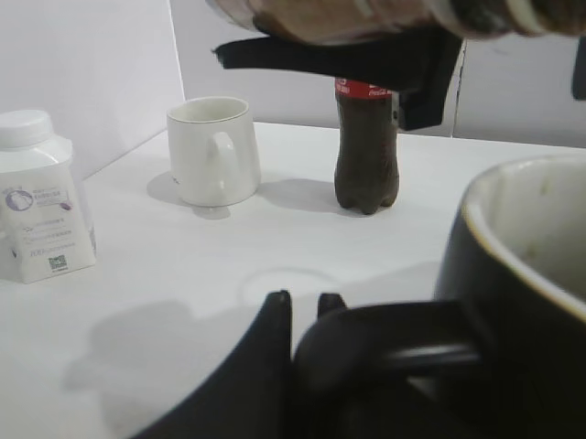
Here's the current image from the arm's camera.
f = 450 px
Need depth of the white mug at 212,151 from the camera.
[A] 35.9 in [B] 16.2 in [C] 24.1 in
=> [B]
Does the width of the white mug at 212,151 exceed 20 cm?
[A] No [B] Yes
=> [A]
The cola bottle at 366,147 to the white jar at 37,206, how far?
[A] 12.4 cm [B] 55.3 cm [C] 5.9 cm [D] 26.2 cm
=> [D]
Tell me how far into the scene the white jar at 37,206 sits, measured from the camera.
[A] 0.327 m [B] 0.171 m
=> [A]
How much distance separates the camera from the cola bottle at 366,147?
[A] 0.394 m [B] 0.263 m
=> [A]
